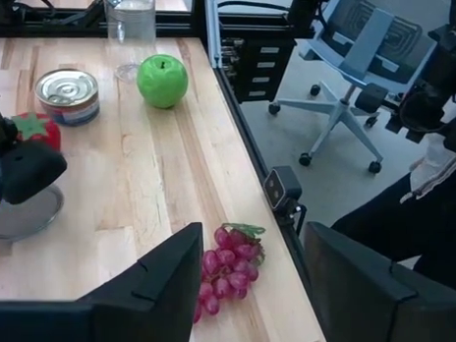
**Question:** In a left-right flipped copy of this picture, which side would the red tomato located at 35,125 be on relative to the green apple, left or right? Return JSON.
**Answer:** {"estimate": "right"}

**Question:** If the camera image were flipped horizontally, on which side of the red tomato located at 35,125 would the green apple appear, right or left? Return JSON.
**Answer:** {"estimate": "left"}

